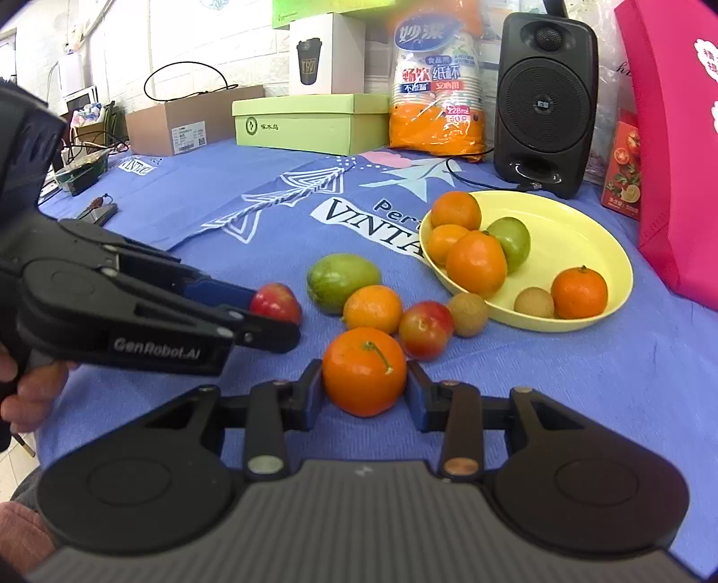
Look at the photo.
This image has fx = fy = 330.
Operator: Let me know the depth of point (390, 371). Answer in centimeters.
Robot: 12.0cm
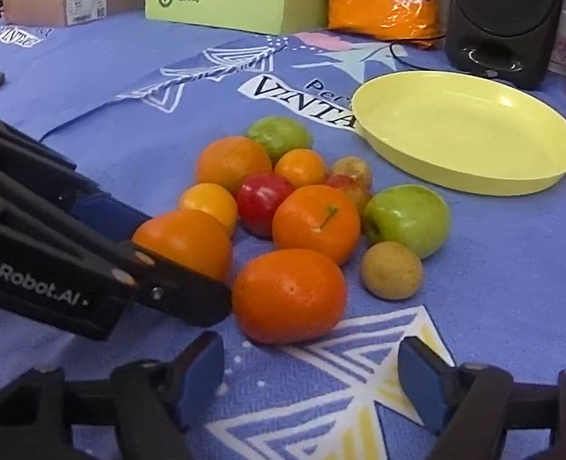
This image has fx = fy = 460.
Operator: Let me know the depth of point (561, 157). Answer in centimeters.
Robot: 30.6cm
